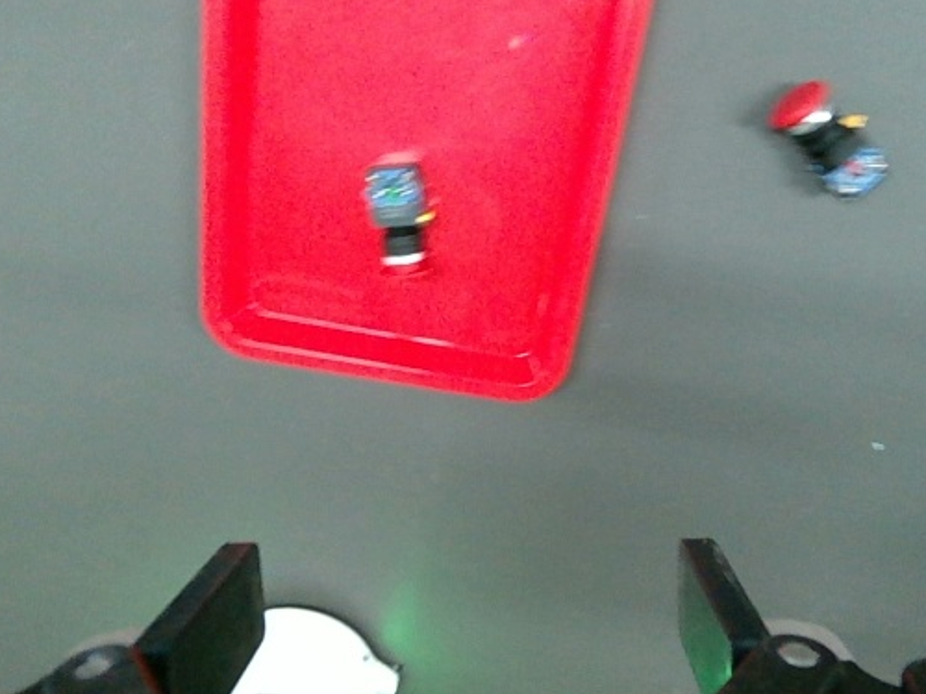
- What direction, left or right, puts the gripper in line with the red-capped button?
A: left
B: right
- B
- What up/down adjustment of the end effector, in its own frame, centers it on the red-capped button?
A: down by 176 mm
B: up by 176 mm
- B
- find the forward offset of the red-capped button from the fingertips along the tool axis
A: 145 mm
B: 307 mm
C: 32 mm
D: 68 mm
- B
